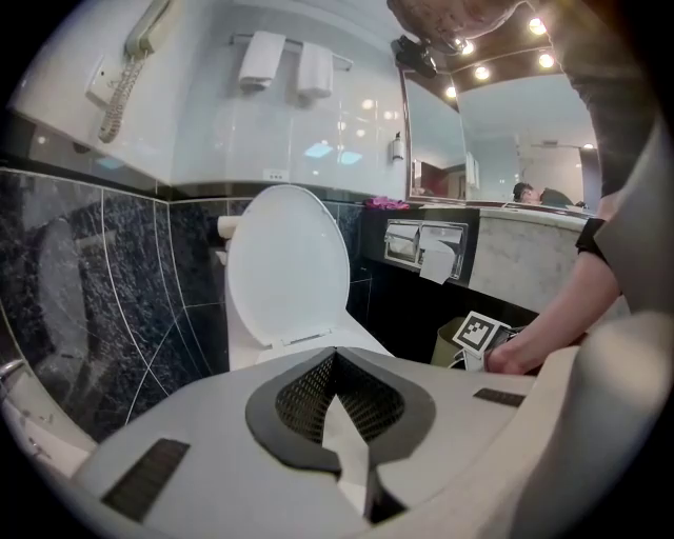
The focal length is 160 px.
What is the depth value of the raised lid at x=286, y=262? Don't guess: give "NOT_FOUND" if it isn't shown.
About 43.7 centimetres.
